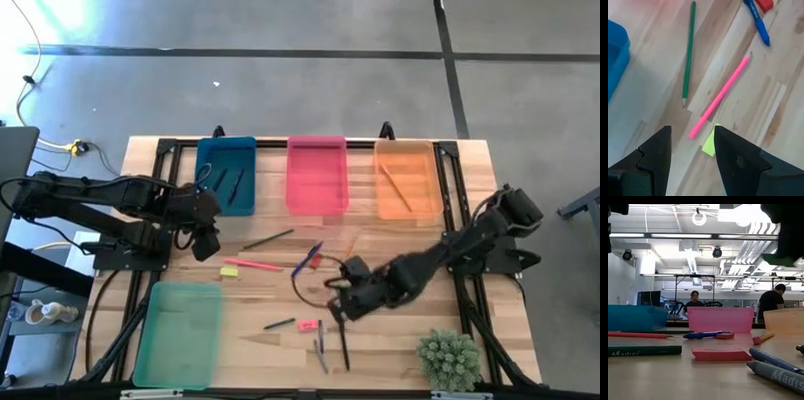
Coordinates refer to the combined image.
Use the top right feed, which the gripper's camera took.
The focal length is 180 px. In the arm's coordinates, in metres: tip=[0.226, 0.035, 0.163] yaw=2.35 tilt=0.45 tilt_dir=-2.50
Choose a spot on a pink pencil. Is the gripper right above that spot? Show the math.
Pink pencil: pixel (720, 96)
Going straight down, the gripper lands at: (679, 126)
Error right in the picture ≈ 0.067 m
Error up in the picture ≈ 0.048 m
Picture right, in the arm's axes = (cos(yaw), sin(yaw)) = (cos(2.35), sin(2.35)) = (-0.703, 0.711)
Picture up, in the arm's axes = (-sin(yaw), cos(yaw)) = (-0.711, -0.703)
Move = error right × picture right + error up × picture up = 0.067 × (-0.703, 0.711) + 0.048 × (-0.711, -0.703) = (-0.081, 0.014) m
Goal = tip + move = (0.226, 0.035) + (-0.081, 0.014) = (0.145, 0.049) m
Length of the move = √((-0.081)² + 0.014²) = 0.082 m
Lined up (within 0.02 m)? 0.082 ≥ 0.02, so no
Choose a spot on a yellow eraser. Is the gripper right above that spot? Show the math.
Yellow eraser: pixel (709, 142)
Going straight down, the gripper lands at: (679, 126)
Error right in the picture ≈ 0.048 m
Error up in the picture ≈ -0.025 m
Picture right, in the arm's axes = (cos(yaw), sin(yaw)) = (cos(2.35), sin(2.35)) = (-0.703, 0.711)
Picture up, in the arm's axes = (-sin(yaw), cos(yaw)) = (-0.711, -0.703)
Move = error right × picture right + error up × picture up = 0.048 × (-0.703, 0.711) + (-0.025) × (-0.711, -0.703) = (-0.016, 0.052) m
Goal = tip + move = (0.226, 0.035) + (-0.016, 0.052) = (0.210, 0.087) m
Length of the move = √((-0.016)² + 0.052²) = 0.054 m
Lined up (within 0.02 m)? 0.054 ≥ 0.02, so no
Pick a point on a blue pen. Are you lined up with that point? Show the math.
Blue pen: pixel (757, 22)
Going straight down, the gripper lands at: (679, 126)
Error right in the picture ≈ 0.133 m
Error up in the picture ≈ 0.172 m
Picture right, in the arm's axes = (cos(yaw), sin(yaw)) = (cos(2.35), sin(2.35)) = (-0.703, 0.711)
Picture up, in the arm's axes = (-sin(yaw), cos(yaw)) = (-0.711, -0.703)
Move = error right × picture right + error up × picture up = 0.133 × (-0.703, 0.711) + 0.172 × (-0.711, -0.703) = (-0.216, -0.026) m
Goal = tip + move = (0.226, 0.035) + (-0.216, -0.026) = (0.010, 0.009) m
Length of the move = √((-0.216)² + (-0.026)²) = 0.218 m
Lined up (within 0.02 m)? 0.218 ≥ 0.02, so no
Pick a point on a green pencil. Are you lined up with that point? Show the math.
Green pencil: pixel (689, 52)
Going straight down, the gripper lands at: (679, 126)
Error right in the picture ≈ 0.017 m
Error up in the picture ≈ 0.120 m
Picture right, in the arm's axes = (cos(yaw), sin(yaw)) = (cos(2.35), sin(2.35)) = (-0.703, 0.711)
Picture up, in the arm's axes = (-sin(yaw), cos(yaw)) = (-0.711, -0.703)
Move = error right × picture right + error up × picture up = 0.017 × (-0.703, 0.711) + 0.120 × (-0.711, -0.703) = (-0.097, -0.072) m
Goal = tip + move = (0.226, 0.035) + (-0.097, -0.072) = (0.129, -0.037) m
Length of the move = √((-0.097)² + (-0.072)²) = 0.121 m
Lined up (within 0.02 m)? 0.121 ≥ 0.02, so no
